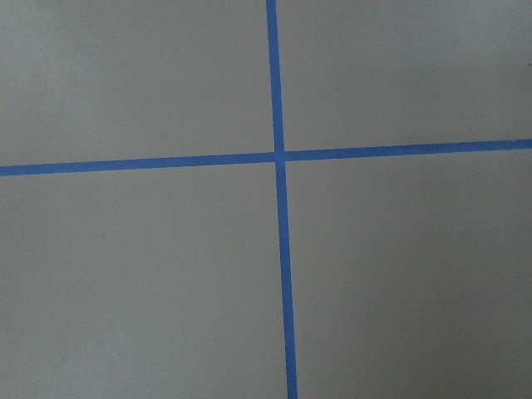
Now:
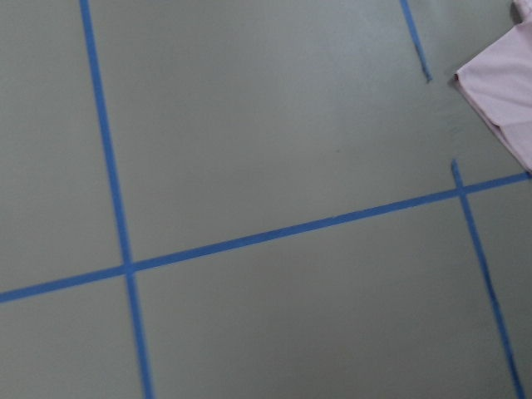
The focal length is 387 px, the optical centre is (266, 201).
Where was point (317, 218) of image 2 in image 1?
[490, 138]
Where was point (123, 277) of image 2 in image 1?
[273, 164]
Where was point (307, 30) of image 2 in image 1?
out of view
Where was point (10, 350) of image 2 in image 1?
[159, 214]
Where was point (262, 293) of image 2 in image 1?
[413, 209]
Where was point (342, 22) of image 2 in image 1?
out of view
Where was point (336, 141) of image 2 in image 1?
[531, 53]
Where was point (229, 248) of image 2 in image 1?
[385, 154]
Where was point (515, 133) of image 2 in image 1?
out of view
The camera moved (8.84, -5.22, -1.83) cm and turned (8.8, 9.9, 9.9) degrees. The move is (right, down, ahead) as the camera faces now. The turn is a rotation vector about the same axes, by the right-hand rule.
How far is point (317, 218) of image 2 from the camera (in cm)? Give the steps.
Match in image 1: (490, 138)
Lens distortion: small
Without the rotation = (490, 138) rotated by (-8.8, -9.9, -9.9) degrees = (398, 172)
Parallax in x = 398 − 317 = 81 px
Pixels from centre = 398 − 266 = 132 px
Depth = (focal length × move right − pixels from centre × move ahead) / parallax = (387 × 8.84 − 132 × (-1.83)) / 81 = (3421.08 − (-241.56)) / 81 = 3662.64 / 81 = 45.2 cm
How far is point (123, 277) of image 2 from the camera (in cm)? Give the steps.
Match in image 1: (273, 164)
Lens distortion: small
Without the rotation = (273, 164) rotated by (-8.8, -9.9, -9.9) degrees = (205, 229)
Parallax in x = 205 − 123 = 82 px
Pixels from centre = 205 − 266 = -61 px
Depth = (focal length × move right − pixels from centre × move ahead) / parallax = (387 × 8.84 − (-61) × (-1.83)) / 82 = (3421.08 − 111.63) / 82 = 3309.45 / 82 = 40.4 cm
